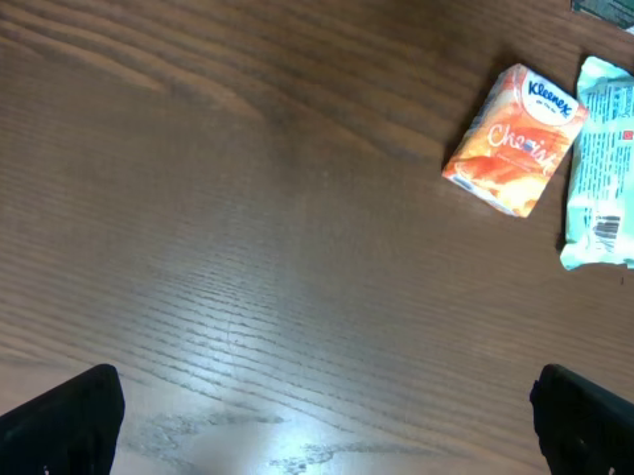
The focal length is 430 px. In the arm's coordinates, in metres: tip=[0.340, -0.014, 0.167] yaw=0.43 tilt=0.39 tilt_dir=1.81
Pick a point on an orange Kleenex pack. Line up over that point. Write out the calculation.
Orange Kleenex pack: pixel (503, 162)
Going straight down, the gripper lands at: (298, 272)
Gap right in the picture ≈ 0.115 m
Gap up in the picture ≈ 0.067 m
Picture right, in the arm's axes = (cos(yaw), sin(yaw)) = (cos(0.43), sin(0.43)) = (0.909, 0.417)
Picture up, in the arm's axes = (-sin(yaw), cos(yaw)) = (-0.417, 0.909)
Move = gap right · picture right + gap up · picture up = 0.115 · (0.909, 0.417) + 0.067 · (-0.417, 0.909) = (0.077, 0.109) m
Target = tip + move = (0.340, -0.014) + (0.077, 0.109) = (0.417, 0.095) m
Distance to move = √(0.077² + 0.109²) = 0.133 m
Lined up before the move (within 0.02 m)? 0.133 ≥ 0.02, so no
